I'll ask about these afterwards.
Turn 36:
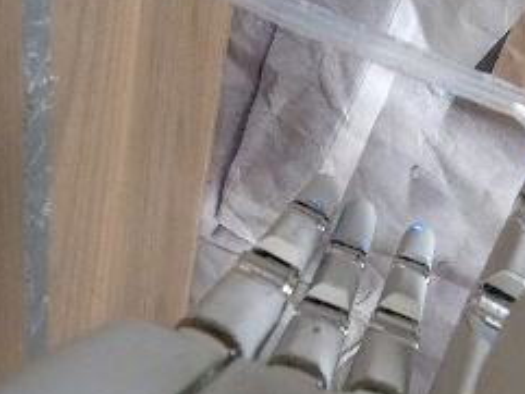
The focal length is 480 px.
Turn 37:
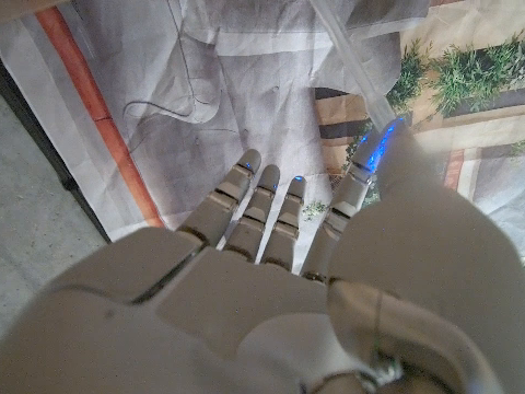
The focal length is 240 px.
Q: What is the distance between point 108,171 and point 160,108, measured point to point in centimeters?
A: about 19.2 cm
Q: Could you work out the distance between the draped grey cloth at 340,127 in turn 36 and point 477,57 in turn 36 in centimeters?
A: about 15.0 cm
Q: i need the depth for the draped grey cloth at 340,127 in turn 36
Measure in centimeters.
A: about 49.6 cm
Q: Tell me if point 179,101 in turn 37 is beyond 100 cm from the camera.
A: no
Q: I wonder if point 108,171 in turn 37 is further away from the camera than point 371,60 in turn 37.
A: yes
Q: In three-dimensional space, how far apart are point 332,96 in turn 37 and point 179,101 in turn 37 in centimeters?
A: about 31.4 cm
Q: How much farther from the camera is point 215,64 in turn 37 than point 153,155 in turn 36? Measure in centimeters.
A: 6.9 cm
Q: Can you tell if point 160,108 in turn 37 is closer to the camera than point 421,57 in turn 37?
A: no
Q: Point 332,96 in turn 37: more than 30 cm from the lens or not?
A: yes
